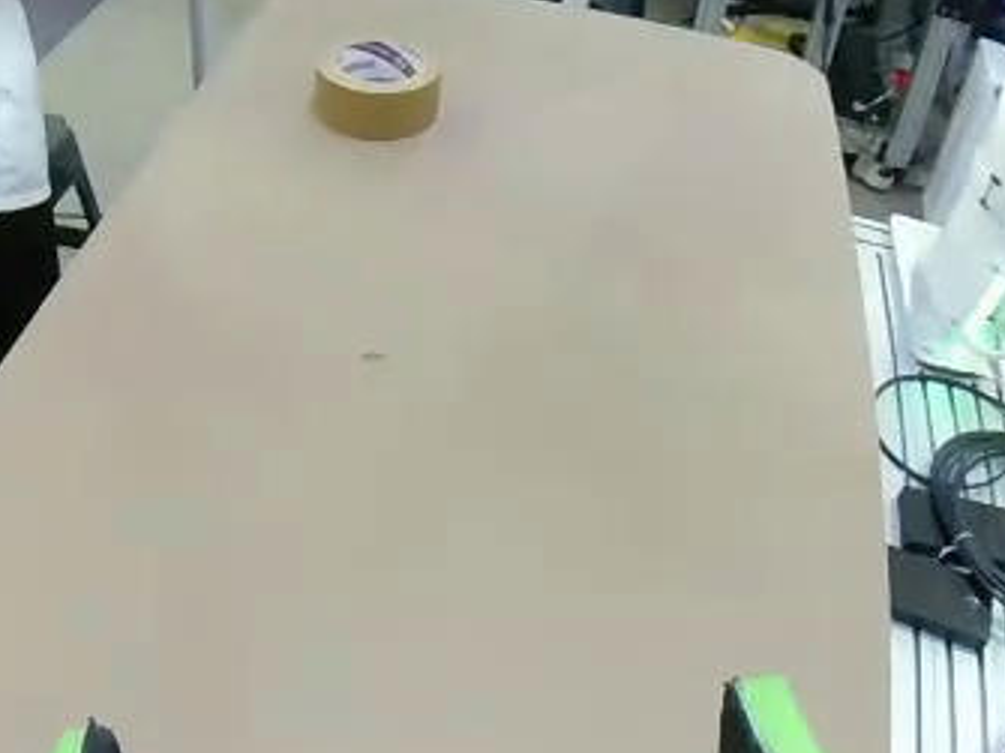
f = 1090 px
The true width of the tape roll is 0.105 meters.
